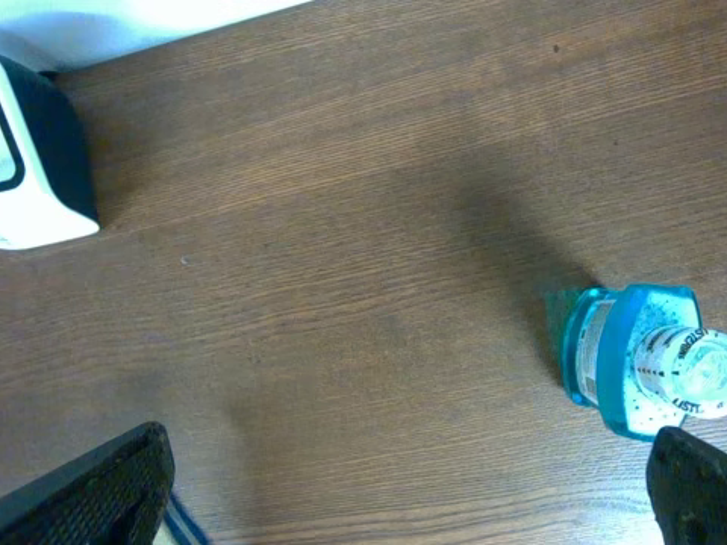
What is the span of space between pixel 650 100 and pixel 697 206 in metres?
0.083

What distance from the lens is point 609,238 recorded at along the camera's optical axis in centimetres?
33.1

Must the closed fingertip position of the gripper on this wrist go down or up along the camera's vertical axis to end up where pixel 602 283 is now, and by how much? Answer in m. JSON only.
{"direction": "up", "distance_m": 0.027}

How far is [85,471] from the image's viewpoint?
0.076 m

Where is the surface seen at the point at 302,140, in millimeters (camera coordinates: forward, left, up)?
(382, 46, 102)

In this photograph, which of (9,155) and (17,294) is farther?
(17,294)

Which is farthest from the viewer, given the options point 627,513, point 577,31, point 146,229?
point 146,229

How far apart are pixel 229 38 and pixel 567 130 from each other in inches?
10.76

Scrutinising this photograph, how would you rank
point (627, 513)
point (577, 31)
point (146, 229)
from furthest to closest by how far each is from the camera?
point (146, 229) → point (577, 31) → point (627, 513)

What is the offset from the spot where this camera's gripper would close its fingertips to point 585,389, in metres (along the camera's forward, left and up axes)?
(0.176, -0.119, -0.033)

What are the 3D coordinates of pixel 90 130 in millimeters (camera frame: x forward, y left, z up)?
(418, 221, 115)

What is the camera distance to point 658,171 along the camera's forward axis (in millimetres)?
328

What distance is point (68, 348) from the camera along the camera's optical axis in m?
0.406

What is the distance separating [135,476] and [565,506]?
1.053 ft

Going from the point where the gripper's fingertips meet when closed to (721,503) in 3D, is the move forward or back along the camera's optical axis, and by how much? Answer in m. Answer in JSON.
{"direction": "back", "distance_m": 0.025}

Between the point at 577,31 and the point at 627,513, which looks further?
the point at 577,31

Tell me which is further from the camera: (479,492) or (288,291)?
(288,291)

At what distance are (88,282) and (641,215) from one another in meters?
0.422

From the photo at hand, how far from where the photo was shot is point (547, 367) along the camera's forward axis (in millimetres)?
333

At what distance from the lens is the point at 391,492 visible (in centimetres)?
34.8

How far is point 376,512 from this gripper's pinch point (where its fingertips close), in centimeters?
28.9

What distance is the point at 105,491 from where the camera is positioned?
79 millimetres

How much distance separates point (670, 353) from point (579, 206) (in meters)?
0.191

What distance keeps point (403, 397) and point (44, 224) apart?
0.954 feet

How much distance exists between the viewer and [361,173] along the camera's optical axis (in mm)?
371

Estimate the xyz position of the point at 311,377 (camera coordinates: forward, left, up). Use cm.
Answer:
(36.6, 3.7, -7.7)

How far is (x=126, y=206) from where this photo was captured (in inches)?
15.99
